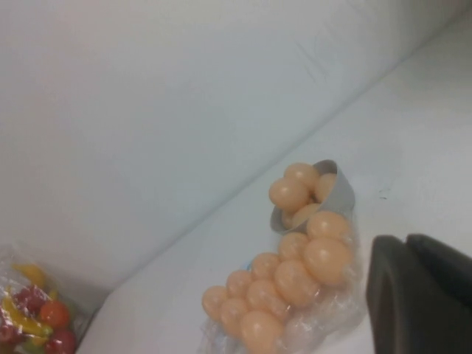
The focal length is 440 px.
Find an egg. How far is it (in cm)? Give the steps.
Pixel: (289, 195)
Edge pixels: (275, 181), (301, 207)
Apparent size = sqrt((301 - 275)^2 + (207 - 181)^2) = 37 px
True size: about 4.5 cm
Depth = focal length * true size / apparent size = 440 * 4.5 / 37 = 53.5 cm
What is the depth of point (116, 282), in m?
1.096
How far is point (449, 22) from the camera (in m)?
0.669
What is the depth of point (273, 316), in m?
0.460
